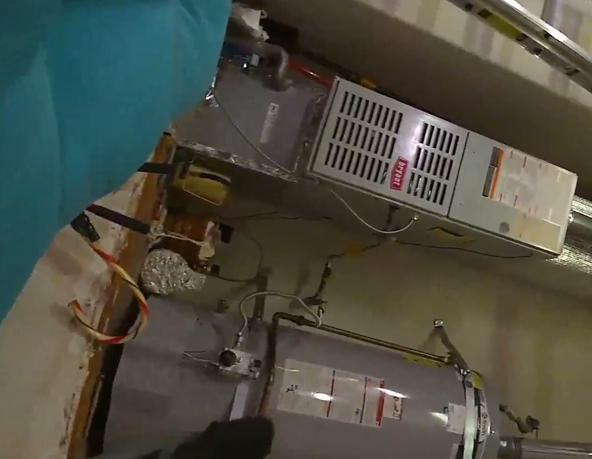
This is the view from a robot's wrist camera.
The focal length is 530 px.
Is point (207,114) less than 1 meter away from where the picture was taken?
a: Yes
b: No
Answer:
b
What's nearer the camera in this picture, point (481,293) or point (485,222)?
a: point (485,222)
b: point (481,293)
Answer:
a
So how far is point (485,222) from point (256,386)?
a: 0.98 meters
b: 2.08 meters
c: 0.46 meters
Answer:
a
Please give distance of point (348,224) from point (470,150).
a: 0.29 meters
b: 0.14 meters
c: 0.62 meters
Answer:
c
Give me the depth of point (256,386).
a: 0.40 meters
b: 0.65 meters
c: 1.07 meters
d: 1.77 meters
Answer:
d
